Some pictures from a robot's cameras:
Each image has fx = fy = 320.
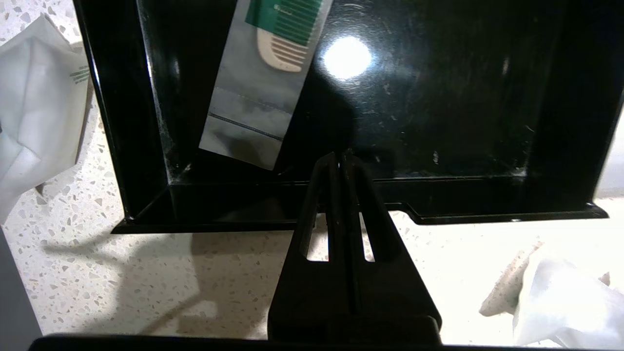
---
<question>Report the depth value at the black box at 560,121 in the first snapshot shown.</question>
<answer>151 mm</answer>
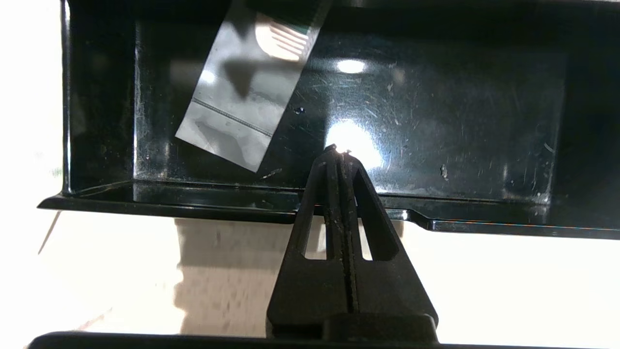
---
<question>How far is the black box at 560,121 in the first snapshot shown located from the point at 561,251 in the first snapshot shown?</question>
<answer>95 mm</answer>
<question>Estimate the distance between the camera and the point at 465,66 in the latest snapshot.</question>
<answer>140 mm</answer>
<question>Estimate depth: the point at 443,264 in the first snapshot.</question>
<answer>201 mm</answer>
